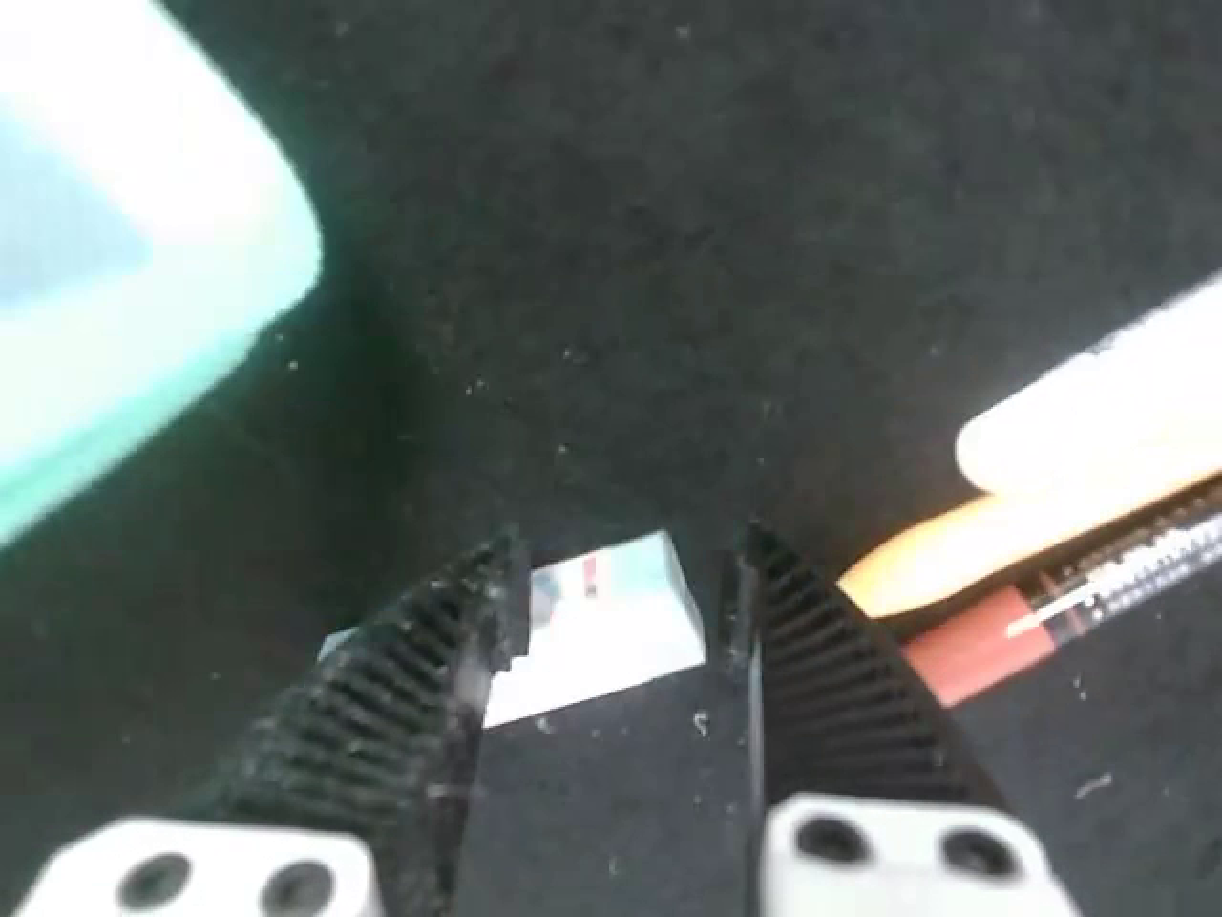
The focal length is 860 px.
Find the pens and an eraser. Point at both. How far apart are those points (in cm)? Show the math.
Pens: pixel (1070, 505), depth ≈ 12.9 cm
Eraser: pixel (594, 640), depth ≈ 13.7 cm
Difference in the image plane ≈ 7.4 cm
Depth difference = 13.7 − 12.9 = 0.8 cm
Straight-line distance = √(difference in the image plane² + depth difference²) = √(7.4² + 0.8²) = 7.4 cm
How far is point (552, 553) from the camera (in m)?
0.141
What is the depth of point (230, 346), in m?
0.091
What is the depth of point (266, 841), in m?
0.075
